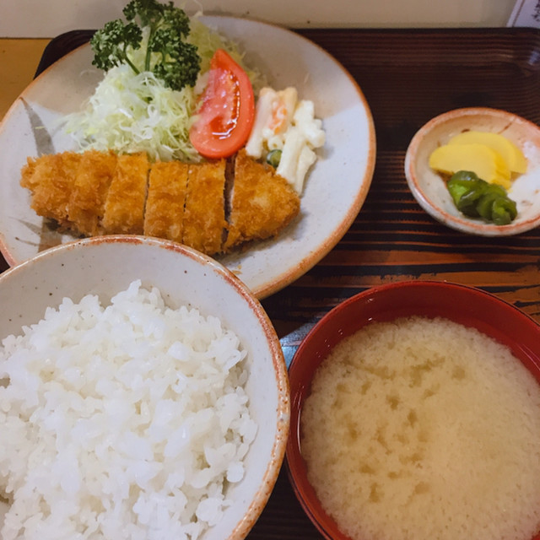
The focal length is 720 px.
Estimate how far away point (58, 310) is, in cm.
34.0
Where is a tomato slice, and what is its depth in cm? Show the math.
Pixel: (224, 110)
Edges: (216, 158), (231, 58)
Size in pixels = √((231 - 216)² + (158 - 58)²) = 101 px
Actual size ≈ 6.5 cm
Depth = focal length · actual size / size in pixels = 720 · 6.5 / 101 = 46.3 cm
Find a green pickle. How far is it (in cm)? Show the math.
Pixel: (481, 198)
Edges: (449, 180), (515, 218)
Size in pixels = √((515 - 449)² + (218 - 180)²) = 76 px
Actual size ≈ 4.4 cm
Depth = focal length · actual size / size in pixels = 720 · 4.4 / 76 = 41.7 cm
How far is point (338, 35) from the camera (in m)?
0.494
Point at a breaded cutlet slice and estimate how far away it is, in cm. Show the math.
Pixel: (258, 202)
Edges: (254, 239), (262, 164)
Size in pixels = √((262 - 254)² + (239 - 164)²) = 75 px
Actual size ≈ 4.4 cm
Depth = focal length · actual size / size in pixels = 720 · 4.4 / 75 = 42.2 cm
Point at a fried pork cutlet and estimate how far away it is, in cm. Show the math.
Pixel: (162, 198)
Edges: (20, 183), (299, 208)
Size in pixels = √((299 - 20)² + (208 - 183)²) = 280 px
Actual size ≈ 16.4 cm
Depth = focal length · actual size / size in pixels = 720 · 16.4 / 280 = 42.2 cm
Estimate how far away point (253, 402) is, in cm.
31.7
